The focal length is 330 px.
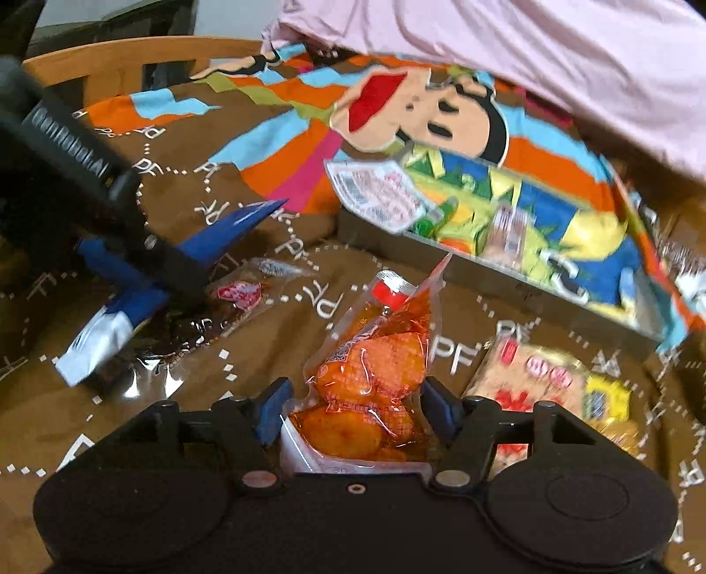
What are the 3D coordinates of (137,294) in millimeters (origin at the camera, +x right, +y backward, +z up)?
(-102, -129, 5)

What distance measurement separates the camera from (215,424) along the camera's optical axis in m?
0.076

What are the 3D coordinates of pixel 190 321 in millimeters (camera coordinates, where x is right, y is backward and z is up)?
(-90, -161, -9)

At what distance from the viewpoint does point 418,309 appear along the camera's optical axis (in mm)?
153

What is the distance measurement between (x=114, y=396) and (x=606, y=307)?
425 millimetres

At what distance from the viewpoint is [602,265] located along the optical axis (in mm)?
347

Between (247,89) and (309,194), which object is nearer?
(309,194)

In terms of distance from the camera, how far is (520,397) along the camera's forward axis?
6.63 inches

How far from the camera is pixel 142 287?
0.131 m

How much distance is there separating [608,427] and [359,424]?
0.166 metres

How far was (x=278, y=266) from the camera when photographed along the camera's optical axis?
21.8cm

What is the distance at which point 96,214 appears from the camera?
74 millimetres

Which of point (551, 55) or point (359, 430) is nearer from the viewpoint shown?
point (359, 430)

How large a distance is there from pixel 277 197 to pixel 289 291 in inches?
6.35

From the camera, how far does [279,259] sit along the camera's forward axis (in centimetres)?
22.9

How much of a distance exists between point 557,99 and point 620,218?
0.310 meters

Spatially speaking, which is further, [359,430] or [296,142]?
[296,142]

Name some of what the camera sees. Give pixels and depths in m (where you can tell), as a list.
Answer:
- pink blanket (530, 66): 0.500 m
- grey tray (486, 270): 0.263 m
- beige-and-yellow cracker pack (552, 389): 0.173 m
- white-and-red packet (380, 194): 0.315 m
- clear dark-snack packet (212, 322)
